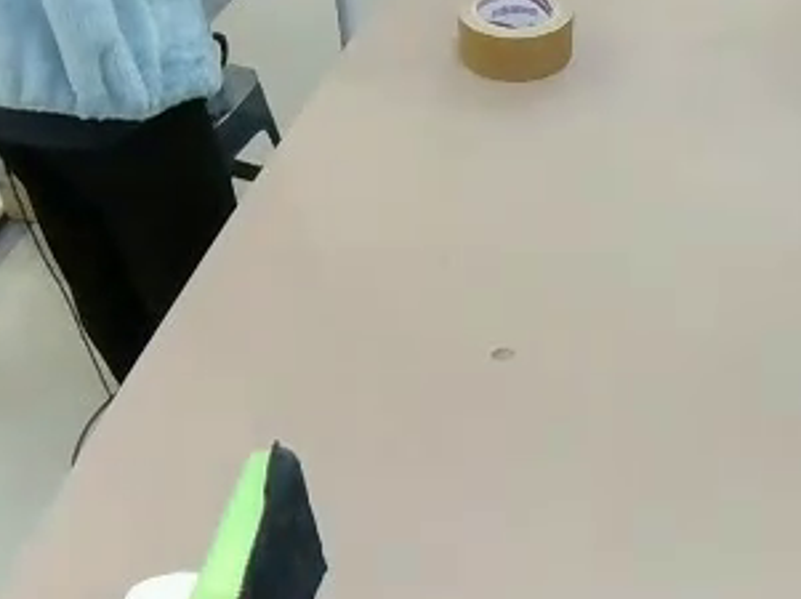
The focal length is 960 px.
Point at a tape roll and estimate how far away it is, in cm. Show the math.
Location: (514, 33)
Endpoints: (459, 35), (573, 35)
Span in pixels = 573 - 459 = 114 px
Actual span ≈ 10.6 cm
Depth = focal length × actual span / span in pixels = 960 × 10.6 / 114 = 89.3 cm
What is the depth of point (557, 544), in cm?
52.4
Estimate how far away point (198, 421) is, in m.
0.59
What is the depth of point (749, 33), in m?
0.95
